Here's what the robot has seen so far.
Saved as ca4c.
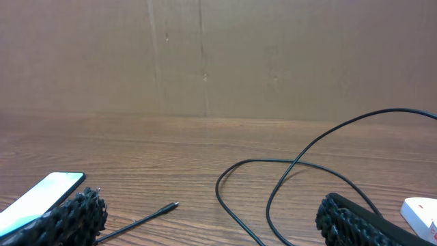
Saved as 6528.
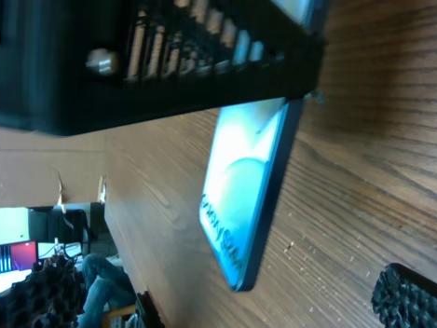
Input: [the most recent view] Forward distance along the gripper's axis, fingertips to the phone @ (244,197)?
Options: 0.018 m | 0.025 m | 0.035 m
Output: 0.035 m
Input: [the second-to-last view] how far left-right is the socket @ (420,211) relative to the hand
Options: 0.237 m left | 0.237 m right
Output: 0.237 m right
